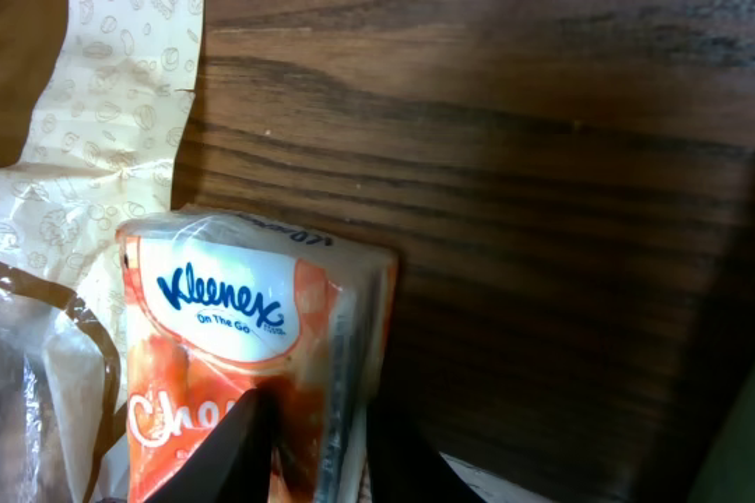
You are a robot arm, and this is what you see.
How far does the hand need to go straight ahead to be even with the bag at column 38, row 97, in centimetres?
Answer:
Around 4.4 centimetres to go.
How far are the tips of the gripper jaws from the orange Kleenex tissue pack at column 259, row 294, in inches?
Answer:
The fingertips are 1.3 inches from the orange Kleenex tissue pack at column 259, row 294.
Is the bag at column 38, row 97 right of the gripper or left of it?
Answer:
From what I can see, left.
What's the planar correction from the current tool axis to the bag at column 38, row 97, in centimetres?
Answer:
In the end effector's frame, pointing the fingers straight at the bag at column 38, row 97 calls for a shift of 7.1 centimetres left and 5.9 centimetres up.
